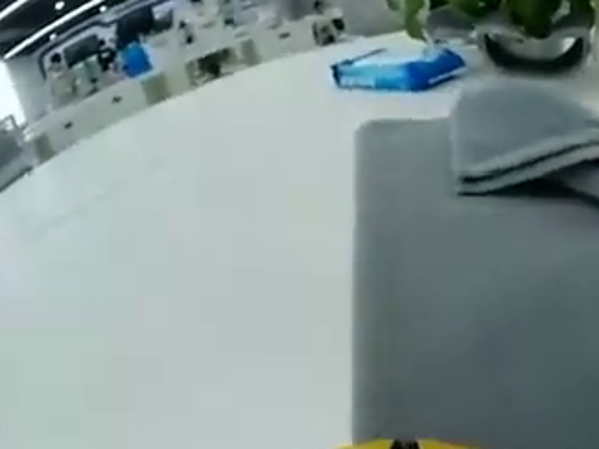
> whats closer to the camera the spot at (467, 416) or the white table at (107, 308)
The spot at (467, 416) is closer to the camera.
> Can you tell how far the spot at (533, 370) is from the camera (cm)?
11.9 centimeters, roughly.
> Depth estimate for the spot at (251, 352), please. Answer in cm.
18.1 centimeters, roughly.
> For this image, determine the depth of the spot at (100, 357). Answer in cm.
21.0 centimeters or so.
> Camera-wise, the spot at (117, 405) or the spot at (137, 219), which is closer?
The spot at (117, 405) is nearer the lens.
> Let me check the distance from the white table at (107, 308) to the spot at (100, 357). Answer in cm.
About 4.8 centimeters apart.
